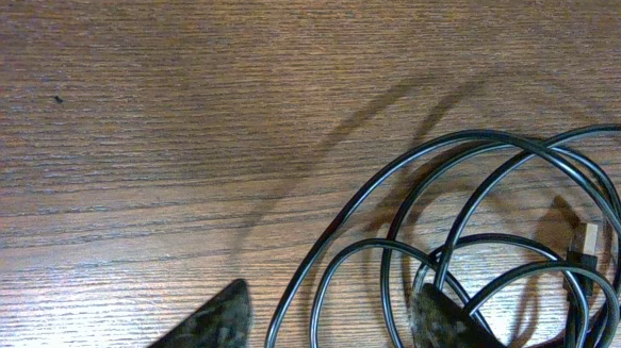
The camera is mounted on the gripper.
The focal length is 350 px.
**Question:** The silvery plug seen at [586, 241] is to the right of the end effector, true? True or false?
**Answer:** true

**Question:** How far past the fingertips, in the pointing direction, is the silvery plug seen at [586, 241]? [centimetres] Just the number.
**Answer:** 4.1

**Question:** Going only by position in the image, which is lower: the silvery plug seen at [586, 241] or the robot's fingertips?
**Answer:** the robot's fingertips

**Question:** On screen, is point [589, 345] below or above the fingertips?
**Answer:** below

